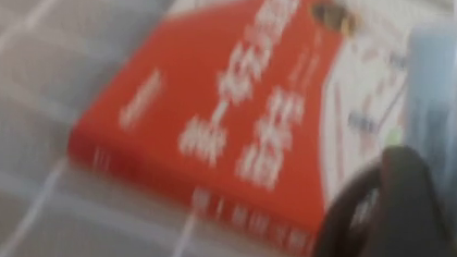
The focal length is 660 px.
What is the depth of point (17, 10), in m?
0.280
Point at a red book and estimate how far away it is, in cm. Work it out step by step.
Pixel: (261, 94)
Opposite edges: (148, 39), (388, 141)
Size in the image = √((388 − 148)² + (141 − 39)²) = 261 px
Real size ≈ 10.7 cm
Depth = focal length × real size / size in the image = 660 × 10.7 / 261 = 27.1 cm
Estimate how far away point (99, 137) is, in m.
0.224
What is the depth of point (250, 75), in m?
0.270
